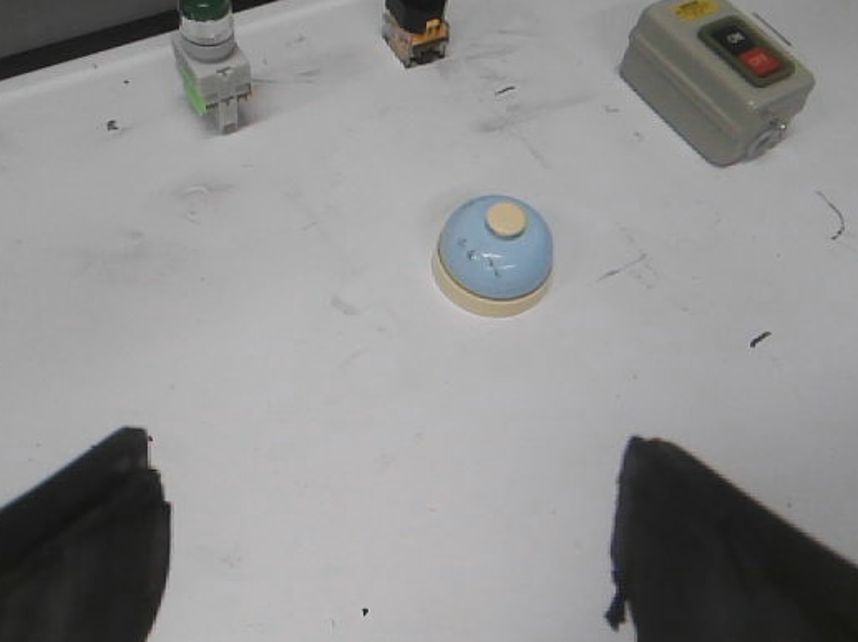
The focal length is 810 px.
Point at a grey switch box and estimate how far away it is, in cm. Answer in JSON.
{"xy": [701, 60], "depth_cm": 46.3}
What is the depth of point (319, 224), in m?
0.439
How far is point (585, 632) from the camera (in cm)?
33.9
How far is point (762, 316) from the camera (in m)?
0.436
